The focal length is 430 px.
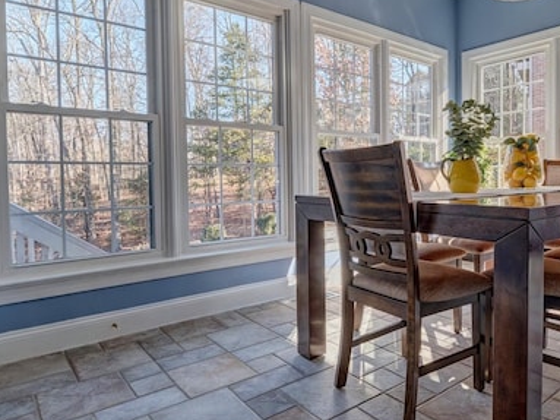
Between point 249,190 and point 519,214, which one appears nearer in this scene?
point 519,214

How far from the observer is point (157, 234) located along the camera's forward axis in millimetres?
2939

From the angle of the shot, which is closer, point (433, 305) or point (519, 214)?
point (519, 214)

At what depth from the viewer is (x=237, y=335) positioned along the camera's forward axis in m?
2.67

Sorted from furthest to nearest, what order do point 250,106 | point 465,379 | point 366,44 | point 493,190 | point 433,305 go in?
point 366,44, point 250,106, point 493,190, point 465,379, point 433,305

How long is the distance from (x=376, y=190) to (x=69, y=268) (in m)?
1.91

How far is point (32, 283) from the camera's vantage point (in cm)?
252

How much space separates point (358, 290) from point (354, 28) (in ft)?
8.81

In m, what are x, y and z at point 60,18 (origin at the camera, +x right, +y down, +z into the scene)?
(-1.21, -1.09, 2.61)

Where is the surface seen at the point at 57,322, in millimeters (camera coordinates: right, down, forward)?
(-1182, 605, 2615)

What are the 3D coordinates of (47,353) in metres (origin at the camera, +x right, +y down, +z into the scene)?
(-1.21, 0.75, 2.57)

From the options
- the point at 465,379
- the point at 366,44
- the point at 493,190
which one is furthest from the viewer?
the point at 366,44

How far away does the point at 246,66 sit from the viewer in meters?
3.24

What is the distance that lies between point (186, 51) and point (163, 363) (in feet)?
6.35

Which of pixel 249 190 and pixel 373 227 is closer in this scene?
pixel 373 227

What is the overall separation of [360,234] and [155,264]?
5.18 ft

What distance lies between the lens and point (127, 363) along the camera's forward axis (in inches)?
94.0

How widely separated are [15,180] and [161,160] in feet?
2.48

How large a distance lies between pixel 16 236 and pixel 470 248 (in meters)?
2.57

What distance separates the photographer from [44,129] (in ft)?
8.52

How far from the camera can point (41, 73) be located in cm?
258

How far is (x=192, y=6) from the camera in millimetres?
3009

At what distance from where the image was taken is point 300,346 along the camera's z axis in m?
2.32
